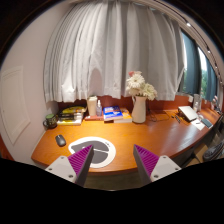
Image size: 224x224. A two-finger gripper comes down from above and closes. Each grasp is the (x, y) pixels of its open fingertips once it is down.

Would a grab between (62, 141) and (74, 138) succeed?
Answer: No

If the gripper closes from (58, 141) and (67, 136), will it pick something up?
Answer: No

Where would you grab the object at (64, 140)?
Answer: [[55, 143], [66, 138]]

